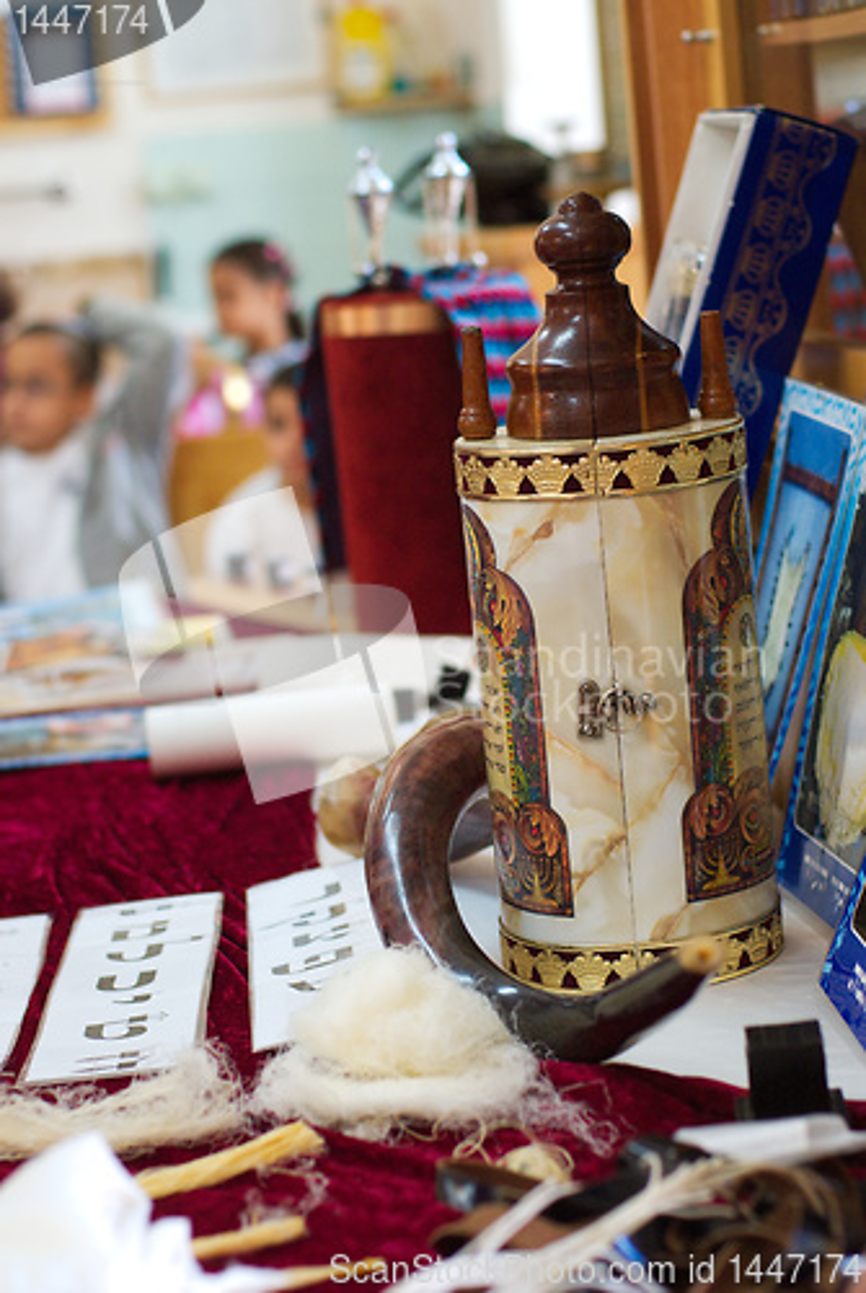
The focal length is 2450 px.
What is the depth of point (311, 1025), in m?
1.16
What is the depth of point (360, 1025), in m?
1.14
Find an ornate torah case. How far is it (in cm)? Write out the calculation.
Position in the image: (619, 637)
Opposite edges: (580, 195), (642, 963)
Apparent size = √((642 - 580)² + (963 - 195)²) = 770 px
Actual size ≈ 38.6 cm
Distance = focal length × actual size / apparent size = 2450 × 38.6 / 770 = 122.8 cm
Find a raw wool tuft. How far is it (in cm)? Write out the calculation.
Position in the image: (396, 1053)
Opposite edges: (264, 1069), (523, 1046)
Apparent size = √((523 - 264)² + (1069 - 1046)²) = 260 px
Actual size ≈ 12.1 cm
Distance = focal length × actual size / apparent size = 2450 × 12.1 / 260 = 114.0 cm
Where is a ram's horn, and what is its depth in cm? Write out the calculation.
Position in the image: (443, 932)
Opposite edges: (378, 784), (629, 1043)
Apparent size = √((629 - 378)² + (1043 - 784)²) = 361 px
Actual size ≈ 18.1 cm
Distance = focal length × actual size / apparent size = 2450 × 18.1 / 361 = 122.8 cm
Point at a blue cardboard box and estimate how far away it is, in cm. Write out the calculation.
Position in the image: (750, 249)
Opposite edges: (750, 487), (771, 109)
Apparent size = √((771 - 750)² + (487 - 109)²) = 379 px
Actual size ≈ 22.8 cm
Distance = focal length × actual size / apparent size = 2450 × 22.8 / 379 = 147.4 cm
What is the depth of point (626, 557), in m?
1.21
